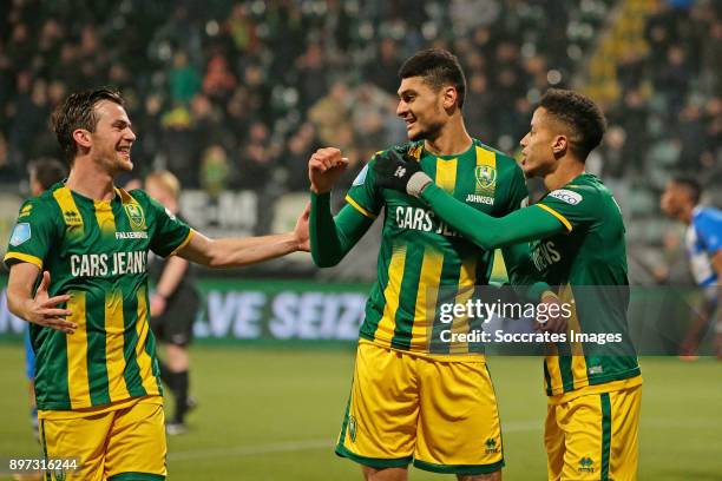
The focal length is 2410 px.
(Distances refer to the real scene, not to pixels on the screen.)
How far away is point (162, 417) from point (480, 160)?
1930mm

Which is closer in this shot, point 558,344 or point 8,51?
point 558,344

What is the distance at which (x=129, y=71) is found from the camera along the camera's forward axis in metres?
38.9

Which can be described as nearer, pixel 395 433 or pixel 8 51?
pixel 395 433

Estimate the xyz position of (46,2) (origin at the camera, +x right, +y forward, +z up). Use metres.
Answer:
(-5.24, 40.19, 3.96)

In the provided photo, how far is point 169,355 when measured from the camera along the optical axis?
67.8 feet

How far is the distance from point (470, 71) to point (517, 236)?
27.2 meters

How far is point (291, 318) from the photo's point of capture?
3309 cm

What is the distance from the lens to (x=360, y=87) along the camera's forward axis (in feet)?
120

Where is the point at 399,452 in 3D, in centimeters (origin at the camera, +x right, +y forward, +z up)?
(17, 1062, -93)

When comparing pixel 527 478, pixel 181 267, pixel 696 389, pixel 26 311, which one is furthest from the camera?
pixel 696 389

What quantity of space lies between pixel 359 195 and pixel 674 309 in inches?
781

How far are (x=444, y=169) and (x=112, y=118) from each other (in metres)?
1.58

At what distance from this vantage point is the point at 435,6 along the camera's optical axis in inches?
1549

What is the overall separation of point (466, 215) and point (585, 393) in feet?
2.88

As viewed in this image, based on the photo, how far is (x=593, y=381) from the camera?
9820 millimetres

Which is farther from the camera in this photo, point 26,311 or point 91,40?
point 91,40

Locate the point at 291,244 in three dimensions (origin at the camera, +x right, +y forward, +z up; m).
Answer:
(-0.32, 11.18, -0.02)

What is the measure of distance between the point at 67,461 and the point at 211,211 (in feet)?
75.2

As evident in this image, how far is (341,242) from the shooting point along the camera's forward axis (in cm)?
1073

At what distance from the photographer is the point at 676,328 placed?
27984mm

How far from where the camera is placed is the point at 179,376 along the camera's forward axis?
67.2 ft

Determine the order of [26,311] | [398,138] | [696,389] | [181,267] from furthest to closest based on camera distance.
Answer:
1. [398,138]
2. [696,389]
3. [181,267]
4. [26,311]
